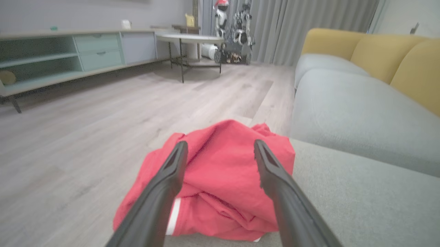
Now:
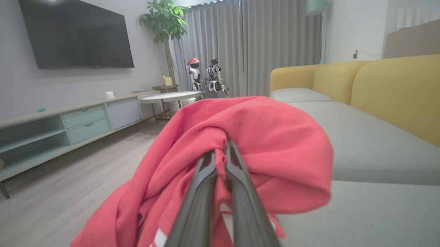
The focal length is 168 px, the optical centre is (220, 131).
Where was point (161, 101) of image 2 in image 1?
[179, 40]
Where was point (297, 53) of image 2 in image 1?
[344, 14]
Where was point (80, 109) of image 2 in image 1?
[93, 34]
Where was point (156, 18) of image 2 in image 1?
out of view
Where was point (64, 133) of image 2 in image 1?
[76, 57]
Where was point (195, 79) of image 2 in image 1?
[220, 25]
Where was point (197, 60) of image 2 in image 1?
[227, 2]
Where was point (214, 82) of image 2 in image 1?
[241, 32]
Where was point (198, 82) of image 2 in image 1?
[222, 29]
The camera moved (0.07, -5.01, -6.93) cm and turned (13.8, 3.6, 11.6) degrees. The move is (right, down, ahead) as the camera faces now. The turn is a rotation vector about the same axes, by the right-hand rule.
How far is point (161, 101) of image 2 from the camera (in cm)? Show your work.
In image 1: (179, 40)
Lens distortion: small
Without the rotation = (179, 40) rotated by (-13.8, -3.6, -11.6) degrees = (159, 96)
Shift in y = 96 - 101 = -5 px, too small to triangulate
Estimated depth: about 189.2 cm
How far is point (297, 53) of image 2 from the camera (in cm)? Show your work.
In image 1: (344, 14)
Lens distortion: too large to triangulate
Estimated depth: about 331.3 cm
